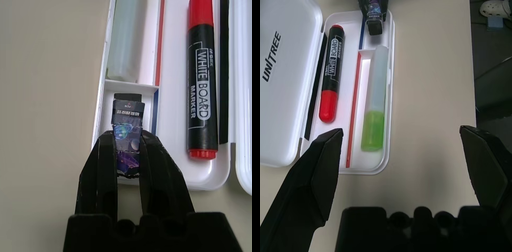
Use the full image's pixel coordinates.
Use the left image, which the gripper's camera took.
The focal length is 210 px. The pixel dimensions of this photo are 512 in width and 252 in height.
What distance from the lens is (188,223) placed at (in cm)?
6.1

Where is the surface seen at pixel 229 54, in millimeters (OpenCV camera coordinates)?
(72, -49, 149)

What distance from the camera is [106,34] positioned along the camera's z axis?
14.9 centimetres

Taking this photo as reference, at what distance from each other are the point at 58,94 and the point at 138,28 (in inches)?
2.84

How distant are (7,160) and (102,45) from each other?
4.03 inches

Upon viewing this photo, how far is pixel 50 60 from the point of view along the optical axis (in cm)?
14.2

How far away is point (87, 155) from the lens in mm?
135

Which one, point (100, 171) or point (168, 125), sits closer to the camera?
point (100, 171)

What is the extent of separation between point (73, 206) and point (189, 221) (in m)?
0.09

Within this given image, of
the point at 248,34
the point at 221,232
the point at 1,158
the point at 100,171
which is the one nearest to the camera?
the point at 221,232

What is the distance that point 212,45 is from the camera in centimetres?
14.6

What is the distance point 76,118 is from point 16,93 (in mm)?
44

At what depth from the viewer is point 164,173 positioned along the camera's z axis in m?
0.08

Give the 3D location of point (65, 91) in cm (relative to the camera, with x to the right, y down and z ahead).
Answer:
(-4.2, -2.4, 14.0)

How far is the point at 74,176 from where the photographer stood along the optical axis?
0.429 ft

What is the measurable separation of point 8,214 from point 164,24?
16.8 centimetres

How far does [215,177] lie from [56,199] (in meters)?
0.10

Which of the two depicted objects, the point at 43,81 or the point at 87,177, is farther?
the point at 43,81

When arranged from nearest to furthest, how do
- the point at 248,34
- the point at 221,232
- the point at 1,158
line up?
the point at 221,232
the point at 1,158
the point at 248,34

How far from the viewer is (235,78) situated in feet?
0.47

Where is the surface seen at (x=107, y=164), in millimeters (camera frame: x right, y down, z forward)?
(-8, 16, 87)

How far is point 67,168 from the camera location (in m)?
0.13
